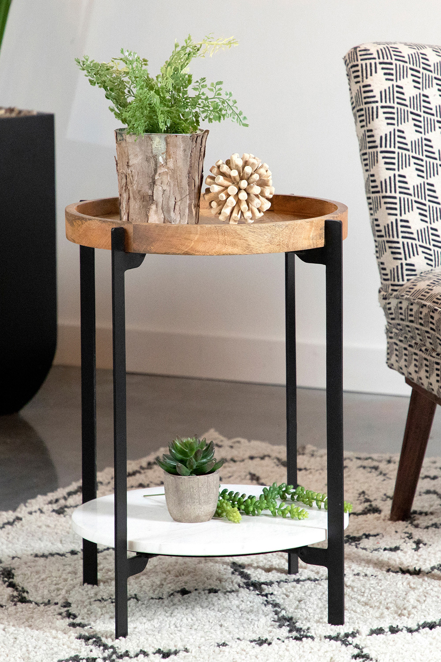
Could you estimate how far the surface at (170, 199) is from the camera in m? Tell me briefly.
Depth: 1.91 m.
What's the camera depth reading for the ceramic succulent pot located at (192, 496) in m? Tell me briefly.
Looks like 1.99 m.
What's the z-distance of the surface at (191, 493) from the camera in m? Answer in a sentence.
It's 1.98 m away.
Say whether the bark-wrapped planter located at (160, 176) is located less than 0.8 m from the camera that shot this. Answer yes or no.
No
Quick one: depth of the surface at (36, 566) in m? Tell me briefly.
About 2.22 m from the camera.
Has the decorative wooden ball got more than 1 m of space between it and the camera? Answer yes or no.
Yes
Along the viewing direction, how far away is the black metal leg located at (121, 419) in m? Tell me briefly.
Maybe 1.89 m.
